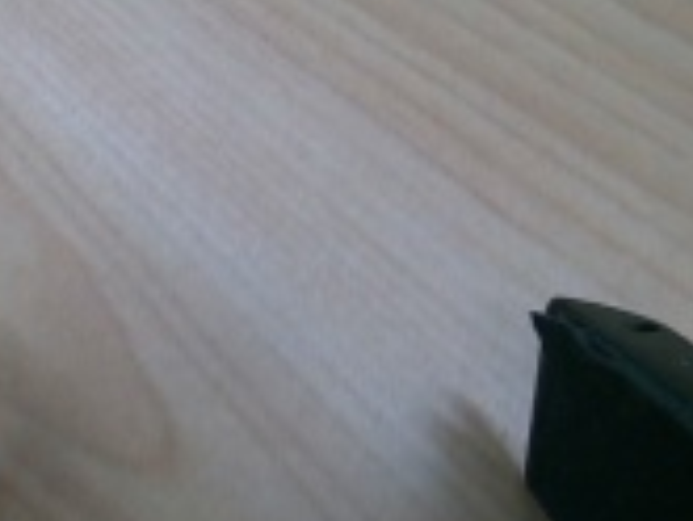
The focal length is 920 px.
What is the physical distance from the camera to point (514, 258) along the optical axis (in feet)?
0.414

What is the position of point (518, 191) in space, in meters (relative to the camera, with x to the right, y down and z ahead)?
(0.023, -0.009, 0.131)

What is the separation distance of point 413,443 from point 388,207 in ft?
0.107

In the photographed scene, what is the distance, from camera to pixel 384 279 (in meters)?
0.121

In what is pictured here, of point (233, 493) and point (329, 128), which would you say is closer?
point (233, 493)

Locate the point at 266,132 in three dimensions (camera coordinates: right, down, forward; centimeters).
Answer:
(-1.1, -1.8, 12.8)

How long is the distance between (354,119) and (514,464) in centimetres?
5.2

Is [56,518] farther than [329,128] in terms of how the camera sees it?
No

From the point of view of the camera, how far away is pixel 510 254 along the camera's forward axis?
4.98 inches

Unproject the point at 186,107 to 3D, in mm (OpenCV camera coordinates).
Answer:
(-23, -22, 128)

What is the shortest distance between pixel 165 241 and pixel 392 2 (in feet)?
0.177

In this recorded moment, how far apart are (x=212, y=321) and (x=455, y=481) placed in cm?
3.5

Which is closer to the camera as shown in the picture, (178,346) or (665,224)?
(178,346)

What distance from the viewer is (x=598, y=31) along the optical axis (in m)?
0.148

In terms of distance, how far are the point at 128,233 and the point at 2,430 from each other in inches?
1.20

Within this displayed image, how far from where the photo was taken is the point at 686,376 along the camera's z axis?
7.9 cm

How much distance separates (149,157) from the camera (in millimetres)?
123

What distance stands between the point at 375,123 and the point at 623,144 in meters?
0.035

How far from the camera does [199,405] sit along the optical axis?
108 mm

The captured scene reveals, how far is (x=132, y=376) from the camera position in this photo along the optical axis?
4.26 inches

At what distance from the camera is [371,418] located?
0.367 feet
